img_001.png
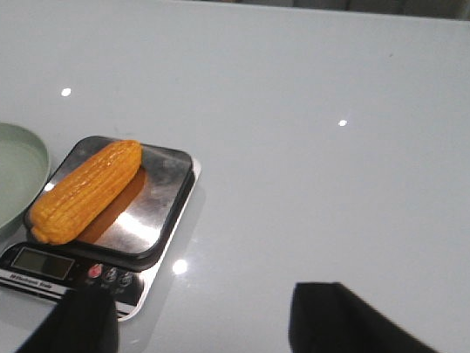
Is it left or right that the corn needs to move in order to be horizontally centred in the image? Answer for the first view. right
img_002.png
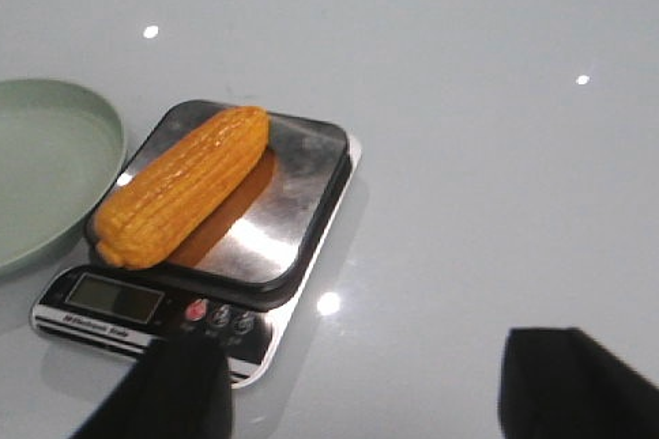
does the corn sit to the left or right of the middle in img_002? left
